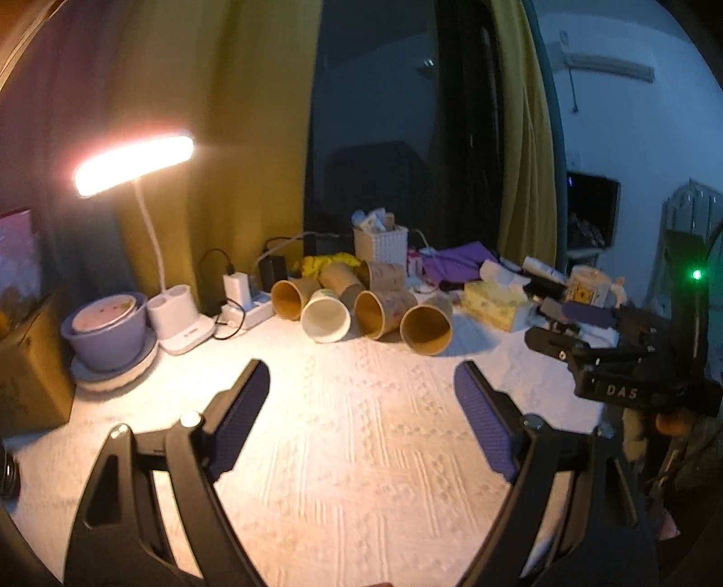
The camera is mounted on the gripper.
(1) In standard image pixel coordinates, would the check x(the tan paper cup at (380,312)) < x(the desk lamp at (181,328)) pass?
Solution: no
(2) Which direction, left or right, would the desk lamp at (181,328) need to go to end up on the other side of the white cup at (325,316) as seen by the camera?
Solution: right
